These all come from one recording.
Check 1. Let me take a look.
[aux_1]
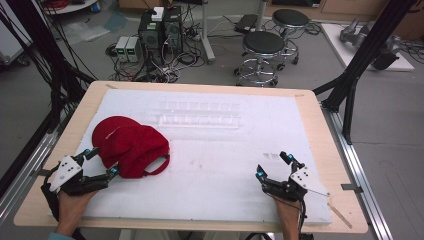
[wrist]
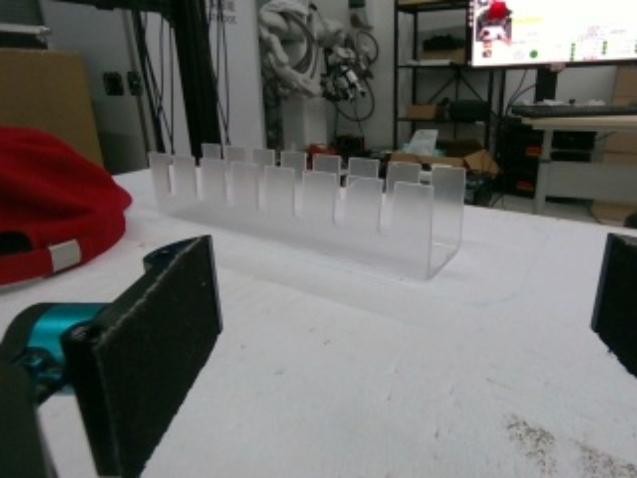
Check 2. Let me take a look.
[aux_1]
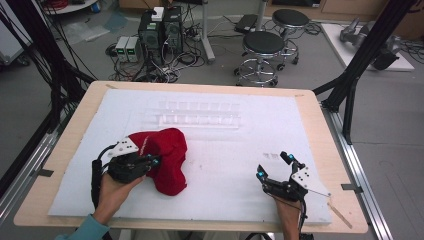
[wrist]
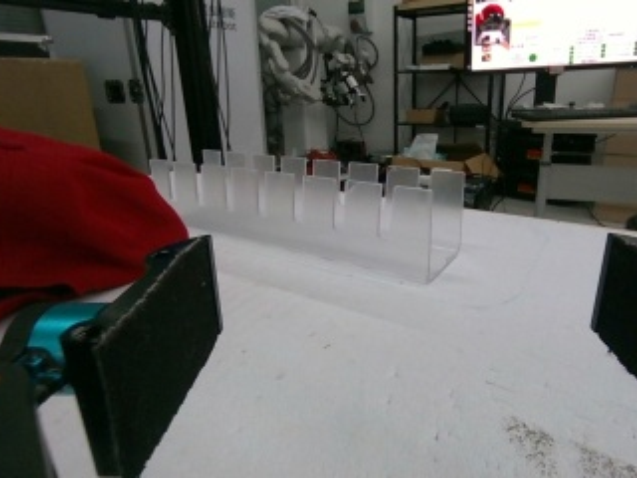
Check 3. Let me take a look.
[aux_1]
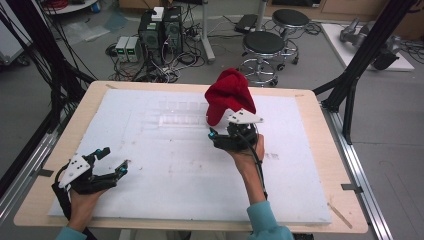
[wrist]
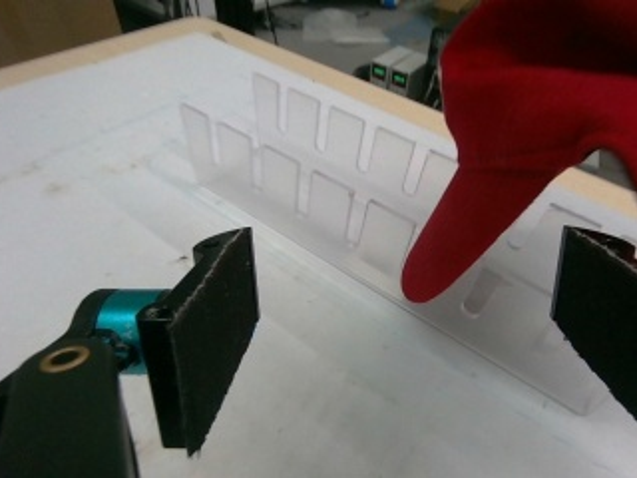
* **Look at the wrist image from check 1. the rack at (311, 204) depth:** 0.3 m.
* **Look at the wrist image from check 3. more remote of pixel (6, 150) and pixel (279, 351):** Pixel (6, 150).
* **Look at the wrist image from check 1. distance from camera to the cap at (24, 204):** 0.3 m.
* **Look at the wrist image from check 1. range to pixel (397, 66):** 3.0 m.
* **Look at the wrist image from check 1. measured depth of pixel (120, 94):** 2.2 m.
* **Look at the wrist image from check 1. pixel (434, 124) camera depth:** 3.1 m.
